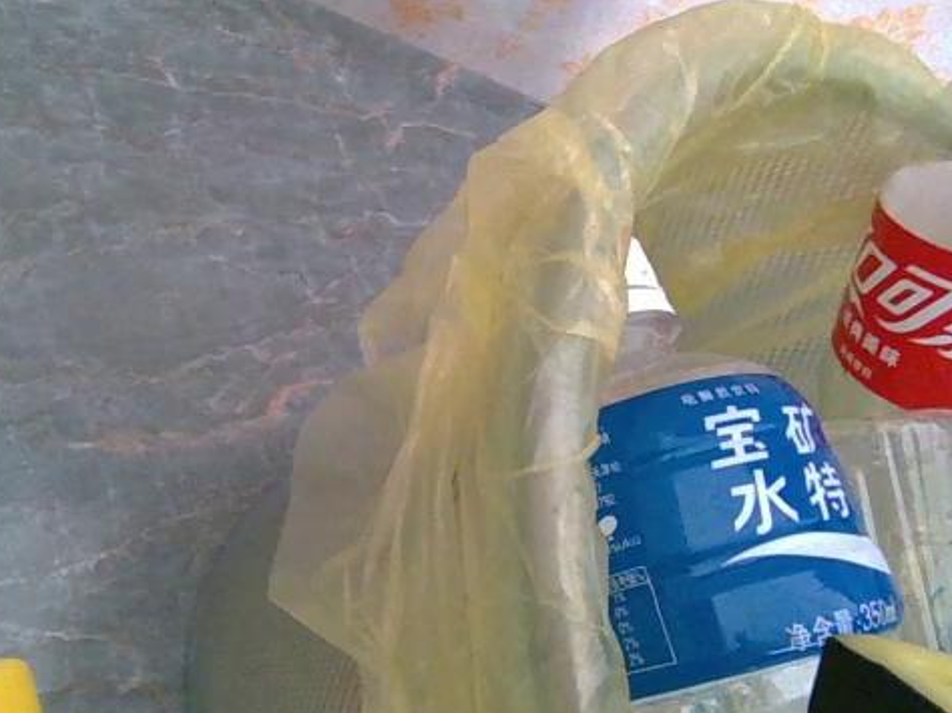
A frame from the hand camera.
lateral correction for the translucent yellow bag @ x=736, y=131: right
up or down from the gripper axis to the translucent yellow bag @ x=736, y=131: up
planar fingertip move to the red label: right 12.2 centimetres, then up 0.4 centimetres
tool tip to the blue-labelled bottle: 5.7 centimetres
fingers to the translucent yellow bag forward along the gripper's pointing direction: 12.4 centimetres
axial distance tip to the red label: 10.5 centimetres
